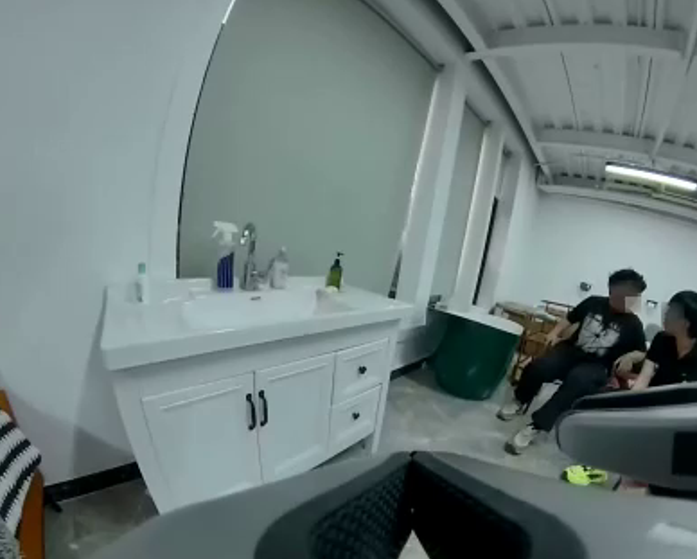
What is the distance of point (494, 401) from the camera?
1.762 meters

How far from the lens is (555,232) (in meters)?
3.746

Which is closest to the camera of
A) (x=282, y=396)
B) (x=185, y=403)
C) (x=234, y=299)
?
(x=185, y=403)

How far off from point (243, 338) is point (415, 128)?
195.1 cm

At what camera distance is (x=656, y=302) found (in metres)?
2.534

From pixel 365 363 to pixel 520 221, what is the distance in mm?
3580

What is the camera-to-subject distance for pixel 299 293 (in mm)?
1188

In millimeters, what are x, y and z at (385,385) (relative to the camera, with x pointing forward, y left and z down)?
(1153, -155, 478)

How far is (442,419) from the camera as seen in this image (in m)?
1.527

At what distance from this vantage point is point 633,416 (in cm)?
5.8

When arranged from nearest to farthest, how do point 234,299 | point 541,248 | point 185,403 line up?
point 185,403 → point 234,299 → point 541,248

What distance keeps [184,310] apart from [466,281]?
8.628 feet

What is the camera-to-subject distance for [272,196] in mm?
1328

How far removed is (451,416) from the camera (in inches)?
62.08

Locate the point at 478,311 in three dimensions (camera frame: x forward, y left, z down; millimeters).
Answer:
(3015, -1573, 368)

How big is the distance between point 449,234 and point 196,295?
2.268 m

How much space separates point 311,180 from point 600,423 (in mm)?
1535

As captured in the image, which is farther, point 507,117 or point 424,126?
point 507,117

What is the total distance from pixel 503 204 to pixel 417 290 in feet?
7.095

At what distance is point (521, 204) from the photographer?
335.5cm

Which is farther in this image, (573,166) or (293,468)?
(573,166)

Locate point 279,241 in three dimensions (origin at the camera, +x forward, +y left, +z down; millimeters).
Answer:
(1410, 350, -193)

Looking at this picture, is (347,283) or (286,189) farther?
(347,283)
